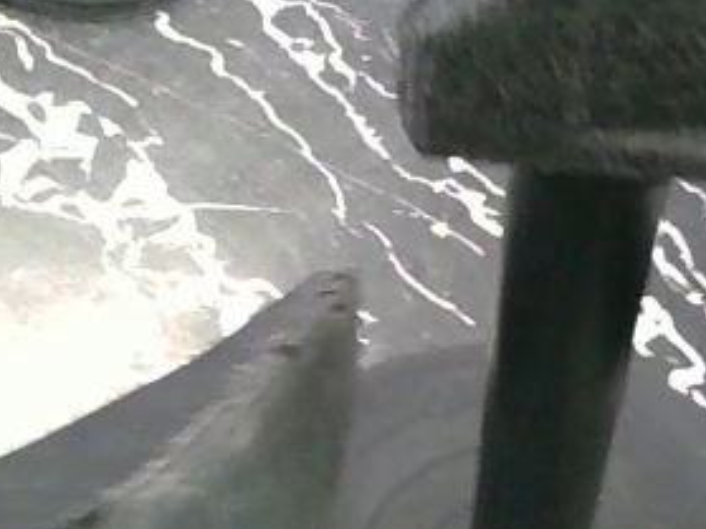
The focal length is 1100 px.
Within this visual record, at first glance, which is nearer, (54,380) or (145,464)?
(145,464)

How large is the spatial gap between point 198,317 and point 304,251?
0.045 m

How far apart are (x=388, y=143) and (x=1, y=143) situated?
13.5cm

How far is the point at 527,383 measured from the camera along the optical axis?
0.401 feet

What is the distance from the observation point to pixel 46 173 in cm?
37.0

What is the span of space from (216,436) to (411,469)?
78mm

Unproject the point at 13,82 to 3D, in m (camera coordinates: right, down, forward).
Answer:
(-0.109, -0.061, 0.379)

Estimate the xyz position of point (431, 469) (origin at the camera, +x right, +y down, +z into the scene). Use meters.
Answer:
(0.012, 0.031, 0.168)

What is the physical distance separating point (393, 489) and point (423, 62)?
9.7 centimetres

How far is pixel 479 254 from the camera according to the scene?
41.8 centimetres

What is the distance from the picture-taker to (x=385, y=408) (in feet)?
0.578

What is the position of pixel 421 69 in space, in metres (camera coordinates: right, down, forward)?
(0.005, -0.014, 0.081)

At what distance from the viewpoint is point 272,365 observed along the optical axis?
4.34 inches

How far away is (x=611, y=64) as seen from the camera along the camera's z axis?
3.07 inches

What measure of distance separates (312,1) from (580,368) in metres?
0.343

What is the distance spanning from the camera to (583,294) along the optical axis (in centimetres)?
11.0

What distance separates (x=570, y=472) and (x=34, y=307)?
0.251 m

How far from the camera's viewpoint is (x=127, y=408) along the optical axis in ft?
0.340

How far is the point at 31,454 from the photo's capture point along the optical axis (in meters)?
0.092
